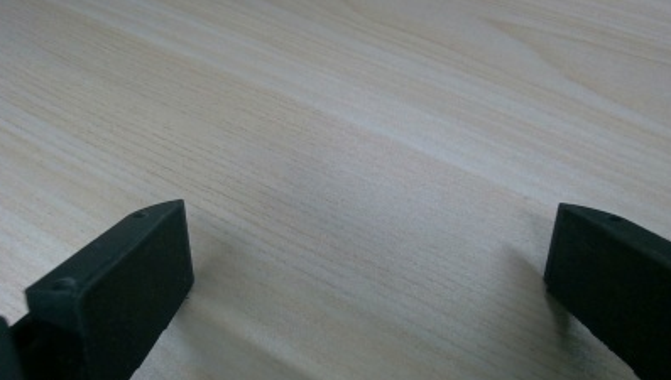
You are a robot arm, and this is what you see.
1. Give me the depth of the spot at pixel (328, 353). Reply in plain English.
The camera is 11.7 centimetres from the spot at pixel (328, 353).
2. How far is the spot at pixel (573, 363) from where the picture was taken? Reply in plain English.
Somewhere near 11.6 centimetres.
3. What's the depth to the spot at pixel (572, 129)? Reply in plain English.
About 16.1 centimetres.
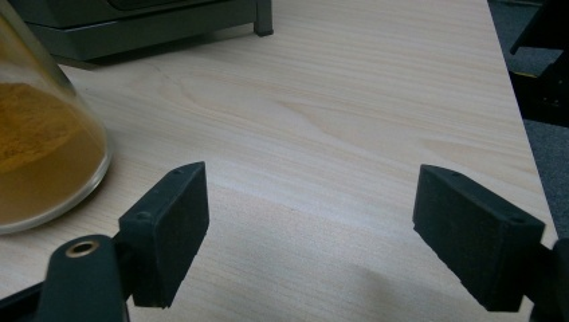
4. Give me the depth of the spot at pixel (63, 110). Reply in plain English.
The camera is 10.0 centimetres from the spot at pixel (63, 110).
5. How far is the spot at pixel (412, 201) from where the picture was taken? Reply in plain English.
Somewhere near 11.7 centimetres.
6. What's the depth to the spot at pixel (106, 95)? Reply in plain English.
About 15.7 centimetres.
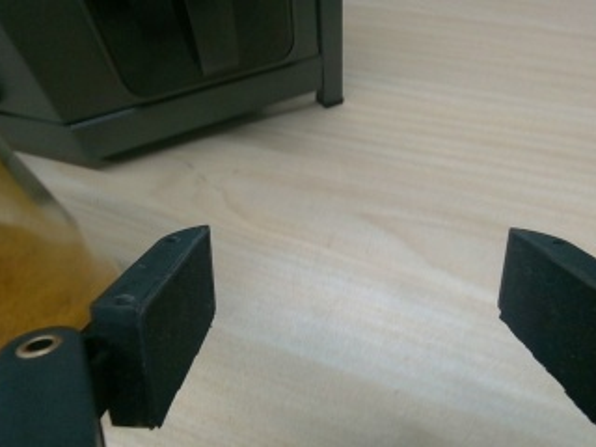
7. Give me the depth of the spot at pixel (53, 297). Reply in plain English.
The camera is 9.9 centimetres from the spot at pixel (53, 297).
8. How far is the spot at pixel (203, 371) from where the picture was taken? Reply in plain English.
Somewhere near 11.8 centimetres.
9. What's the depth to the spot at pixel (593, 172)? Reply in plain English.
About 16.5 centimetres.
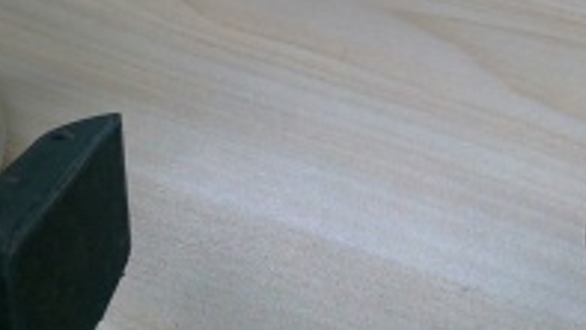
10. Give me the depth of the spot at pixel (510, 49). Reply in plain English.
The camera is 13.8 centimetres from the spot at pixel (510, 49).
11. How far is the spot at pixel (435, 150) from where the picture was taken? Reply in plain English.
Somewhere near 12.2 centimetres.
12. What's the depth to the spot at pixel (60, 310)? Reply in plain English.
About 6.3 centimetres.
